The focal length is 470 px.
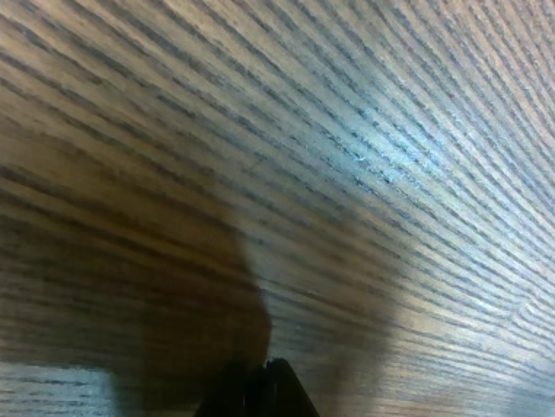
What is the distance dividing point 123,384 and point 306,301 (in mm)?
38

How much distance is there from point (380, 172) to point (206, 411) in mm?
50

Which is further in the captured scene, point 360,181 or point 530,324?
point 530,324

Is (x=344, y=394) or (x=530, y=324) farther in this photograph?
(x=530, y=324)

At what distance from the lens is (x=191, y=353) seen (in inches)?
3.41

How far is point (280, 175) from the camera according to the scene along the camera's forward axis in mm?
76

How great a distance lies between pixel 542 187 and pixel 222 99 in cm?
8.9

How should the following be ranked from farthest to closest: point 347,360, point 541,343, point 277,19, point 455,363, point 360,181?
point 541,343 > point 455,363 > point 347,360 > point 360,181 > point 277,19

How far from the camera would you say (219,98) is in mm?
64

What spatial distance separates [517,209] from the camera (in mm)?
116

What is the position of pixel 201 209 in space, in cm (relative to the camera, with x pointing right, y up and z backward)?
(-1.2, 0.0, -7.2)

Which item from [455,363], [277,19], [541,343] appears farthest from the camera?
[541,343]

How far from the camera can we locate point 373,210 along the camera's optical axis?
0.298 feet

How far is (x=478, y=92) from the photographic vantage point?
0.09 meters

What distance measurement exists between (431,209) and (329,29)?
48 millimetres

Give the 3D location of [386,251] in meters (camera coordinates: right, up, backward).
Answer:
(0.023, -0.009, -0.100)

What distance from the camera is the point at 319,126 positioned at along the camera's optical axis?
75 mm

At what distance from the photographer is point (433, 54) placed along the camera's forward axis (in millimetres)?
79

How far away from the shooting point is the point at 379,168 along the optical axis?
86mm

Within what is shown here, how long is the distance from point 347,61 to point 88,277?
1.96 inches

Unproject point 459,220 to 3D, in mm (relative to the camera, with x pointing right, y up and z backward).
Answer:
(40, -3, -106)

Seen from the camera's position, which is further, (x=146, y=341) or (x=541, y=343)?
(x=541, y=343)
